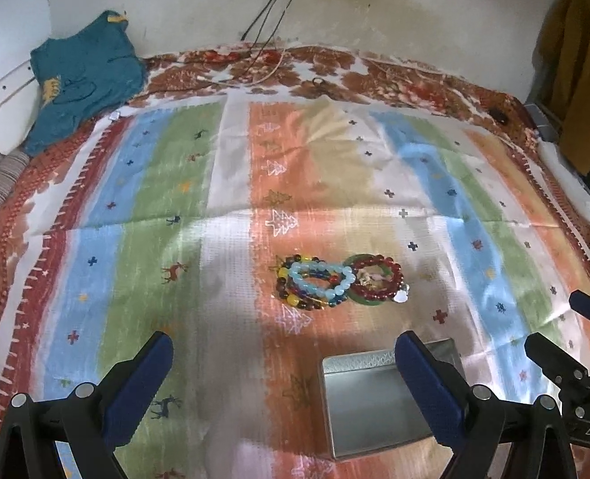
**Tell me which of the spot at (425, 63) and the spot at (141, 43) is more distant from the lens.**
The spot at (425, 63).

**Compute the depth of the spot at (155, 280) in camera coordinates. Give it in inches.**
Roughly 12.0 inches.

**camera to the spot at (159, 447) distance pls
Give it in inches.**
Roughly 7.2 inches.

**How much depth separates the spot at (214, 378) from the spot at (359, 139) in inches?**
Roughly 12.3 inches.

**Is the spot at (105, 238) less than 7 inches away from where the picture was taken? True or false?**
False.

**Could you work out the distance between the spot at (359, 139) and the spot at (155, 280) in inches?**
Roughly 18.8 inches.

